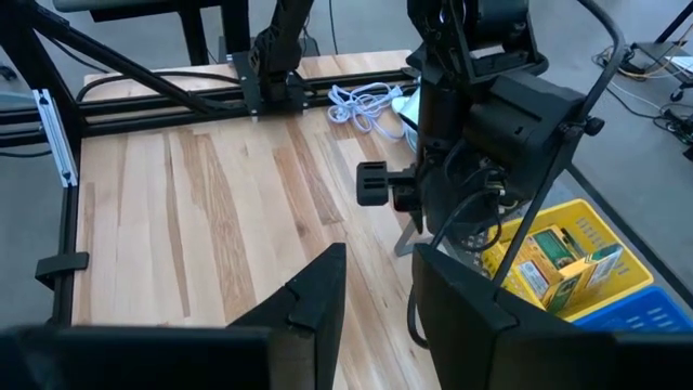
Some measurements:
Please report the left/right offset of the yellow basket at (574, 216) from the gripper.
Options: 11 in to the right | 11 in to the left
11 in to the right
Is the separation between the blue basket at (645, 312) and the tool tip below 29 in?
Options: No | Yes
Yes
what's the forward distance to the yellow basket at (574, 216) from the fingertips along the gripper's axis
Options: 12 in | 5 in
12 in
